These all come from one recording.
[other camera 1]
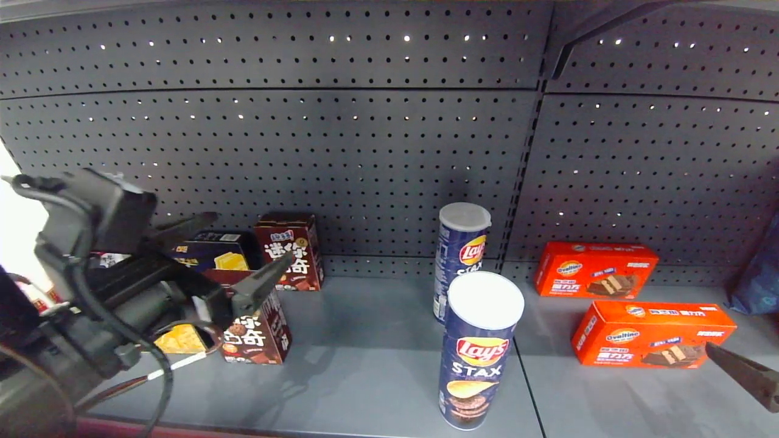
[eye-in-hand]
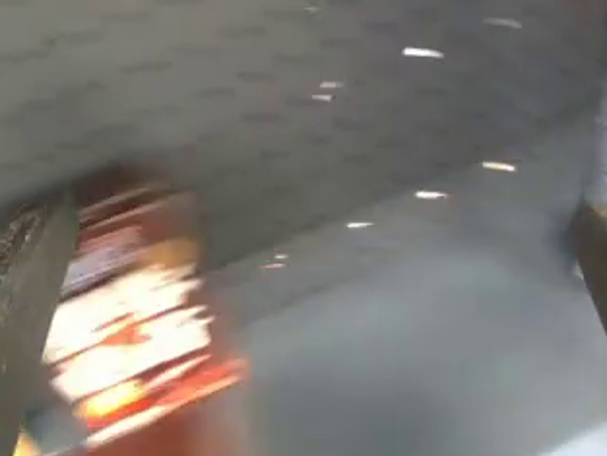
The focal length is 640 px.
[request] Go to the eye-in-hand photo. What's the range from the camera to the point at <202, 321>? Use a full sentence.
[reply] Measured from the camera, the point at <202, 321> is 33.9 cm away.
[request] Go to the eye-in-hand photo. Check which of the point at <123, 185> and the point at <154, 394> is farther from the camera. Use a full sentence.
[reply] In terms of distance to the camera, between the point at <123, 185> and the point at <154, 394> the larger belongs to the point at <154, 394>.
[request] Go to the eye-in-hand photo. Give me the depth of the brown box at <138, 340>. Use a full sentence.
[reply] Looking through the camera, the brown box at <138, 340> is about 32.5 cm away.
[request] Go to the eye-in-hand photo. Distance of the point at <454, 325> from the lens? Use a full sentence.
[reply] The depth at the point at <454, 325> is 39.5 cm.
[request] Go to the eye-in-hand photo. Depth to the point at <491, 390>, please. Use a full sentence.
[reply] The estimated depth of the point at <491, 390> from the camera is 35.6 cm.
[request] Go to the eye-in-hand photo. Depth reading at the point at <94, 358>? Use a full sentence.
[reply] Relative to the camera, the point at <94, 358> sits at a depth of 31.9 cm.
